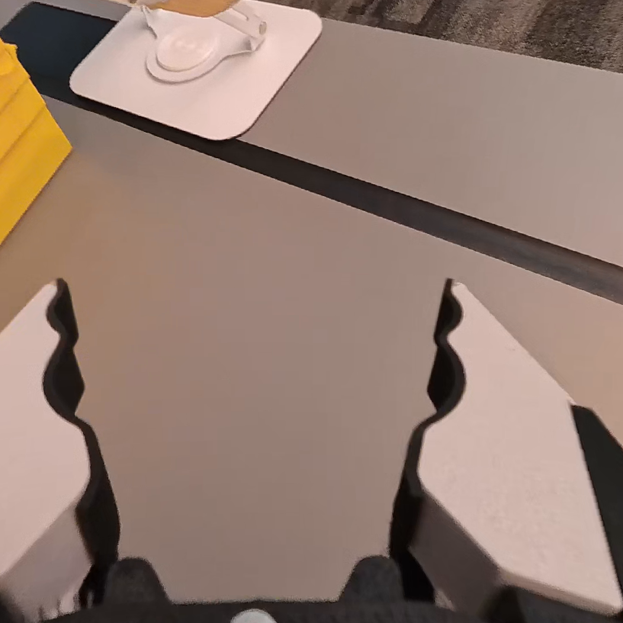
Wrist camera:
Question: Distance of pixel x=342, y=546 from the lens in cm? Format: JSON
Answer: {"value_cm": 26.2}

Question: What distance separates pixel x=58, y=0 from the camera in cm? Format: JSON
Answer: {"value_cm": 53.7}

Question: what is distance of pixel x=66, y=115 to the camera
Use cm. Format: JSON
Answer: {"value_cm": 44.9}

Question: Tell me the distance from the viewpoint to pixel x=193, y=186. Use cm. Format: JSON
Answer: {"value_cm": 38.5}

Question: What distance is there between pixel x=602, y=205 and pixel x=58, y=0 in cm? Format: JSON
Answer: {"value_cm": 61.1}

Question: Is pixel x=178, y=218 more distant from the camera than 15 centimetres? Format: JSON
Answer: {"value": true}

